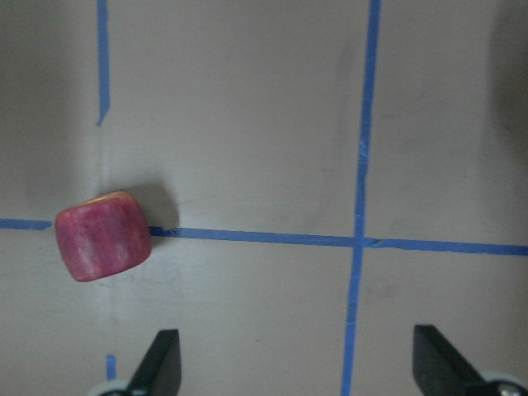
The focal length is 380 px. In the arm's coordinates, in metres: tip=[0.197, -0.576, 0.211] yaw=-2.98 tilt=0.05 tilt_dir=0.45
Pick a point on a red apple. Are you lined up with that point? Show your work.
Red apple: at (103, 235)
Going straight down, the gripper lands at: (288, 234)
Offset right in the image ≈ -0.153 m
Offset up in the image ≈ 0.014 m
Image right, in the arm's axes = (cos(yaw), sin(yaw)) = (cos(-2.98), sin(-2.98)) = (-0.987, -0.161)
Image up, in the arm's axes = (-sin(yaw), cos(yaw)) = (0.161, -0.987)
Move = offset right × image right + offset up × image up = -0.153 × (-0.987, -0.161) + 0.014 × (0.161, -0.987) = (0.153, 0.011) m
Target = tip + move = (0.197, -0.576) + (0.153, 0.011) = (0.350, -0.565) m
Length of the move = √(0.153² + 0.011²) = 0.153 m
Lined up (within 0.02 m)? 0.153 ≥ 0.02, so no
